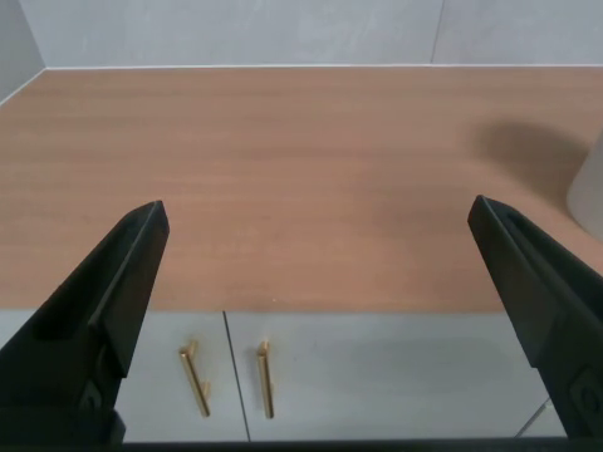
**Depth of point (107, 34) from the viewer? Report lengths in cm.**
It's about 77.3 cm away.

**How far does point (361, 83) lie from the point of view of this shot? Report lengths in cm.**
76.0 cm or so.

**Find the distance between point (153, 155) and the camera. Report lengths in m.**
Roughly 0.577 m from the viewpoint.

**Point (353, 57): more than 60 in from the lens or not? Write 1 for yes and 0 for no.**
0

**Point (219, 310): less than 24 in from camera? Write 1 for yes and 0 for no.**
1

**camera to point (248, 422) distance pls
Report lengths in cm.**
About 61.9 cm.

